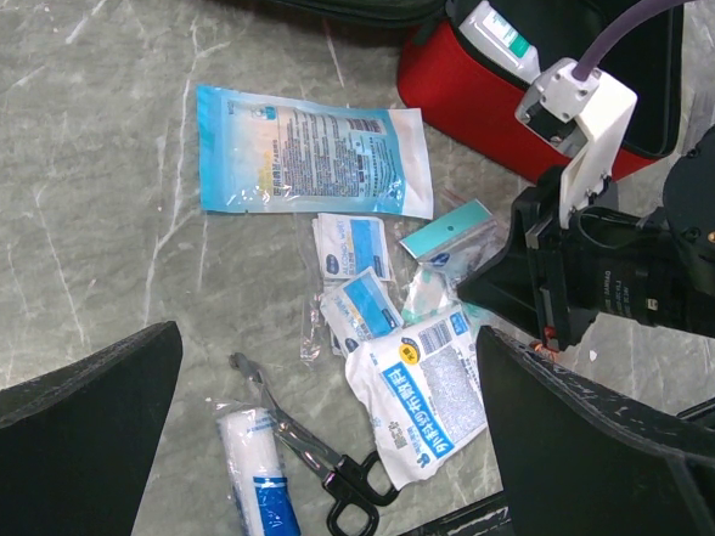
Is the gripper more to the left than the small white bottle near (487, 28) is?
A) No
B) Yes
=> B
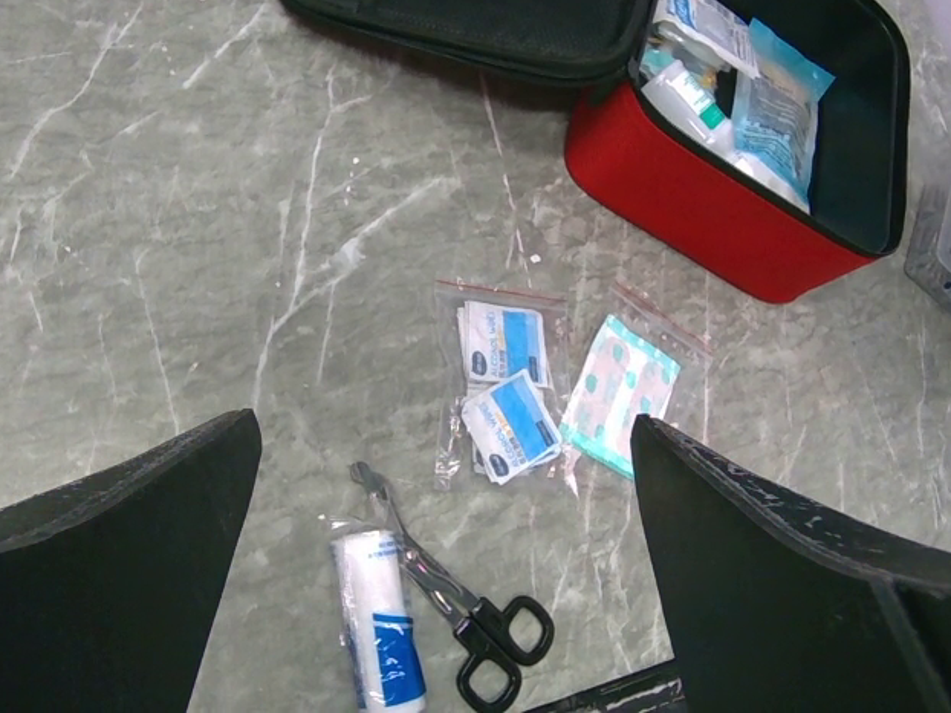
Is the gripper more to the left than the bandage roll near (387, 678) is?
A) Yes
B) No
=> B
